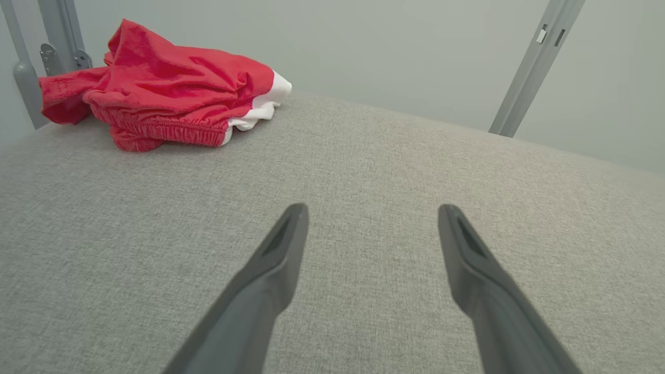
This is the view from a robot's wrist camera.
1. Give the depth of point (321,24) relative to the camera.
27.4 inches.
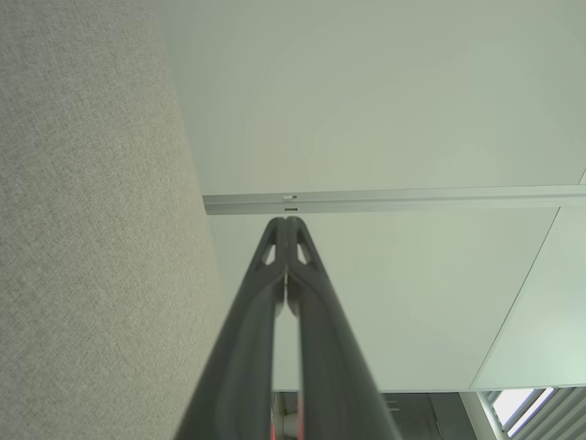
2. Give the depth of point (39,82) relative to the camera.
6.1 inches.
